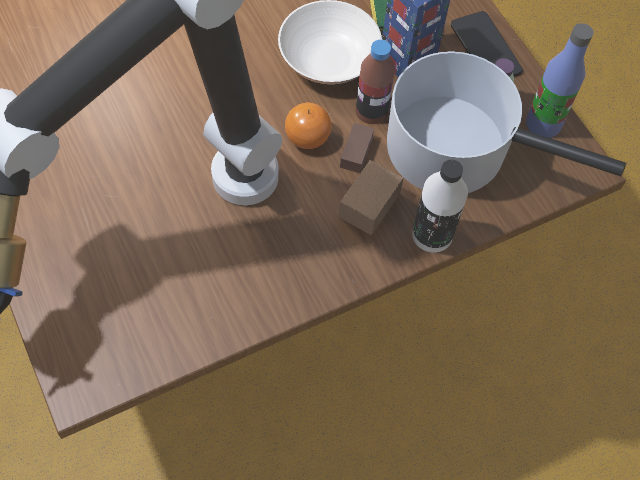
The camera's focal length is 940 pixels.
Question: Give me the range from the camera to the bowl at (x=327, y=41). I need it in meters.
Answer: The bowl at (x=327, y=41) sits about 1.63 m away.

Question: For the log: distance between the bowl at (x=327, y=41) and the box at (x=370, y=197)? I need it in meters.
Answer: Close to 0.35 m.

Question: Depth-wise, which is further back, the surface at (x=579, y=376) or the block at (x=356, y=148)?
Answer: It would be the surface at (x=579, y=376).

